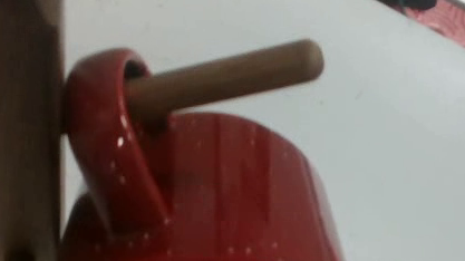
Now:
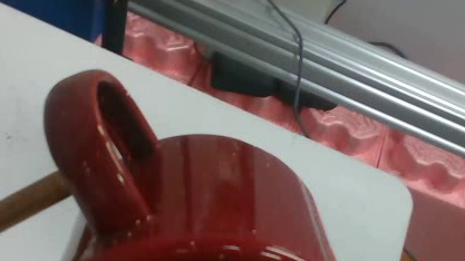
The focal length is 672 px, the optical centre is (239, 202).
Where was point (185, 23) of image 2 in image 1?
out of view
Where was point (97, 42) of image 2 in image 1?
out of view
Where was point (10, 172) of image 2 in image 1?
[101, 35]
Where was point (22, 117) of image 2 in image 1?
out of view
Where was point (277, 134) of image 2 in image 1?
[390, 19]
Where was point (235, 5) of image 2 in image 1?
out of view
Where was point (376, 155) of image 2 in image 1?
out of view
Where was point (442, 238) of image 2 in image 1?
out of view
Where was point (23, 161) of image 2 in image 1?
[115, 24]
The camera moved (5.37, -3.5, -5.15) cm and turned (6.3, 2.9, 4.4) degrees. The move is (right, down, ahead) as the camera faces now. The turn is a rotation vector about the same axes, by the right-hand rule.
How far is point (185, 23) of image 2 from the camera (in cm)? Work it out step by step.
Same point in image 1: out of view, so can't triangulate
Depth by eye ≈ 85.1 cm
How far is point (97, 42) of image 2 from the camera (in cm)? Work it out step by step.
Same point in image 1: out of view, so can't triangulate
Depth by eye ≈ 100.6 cm
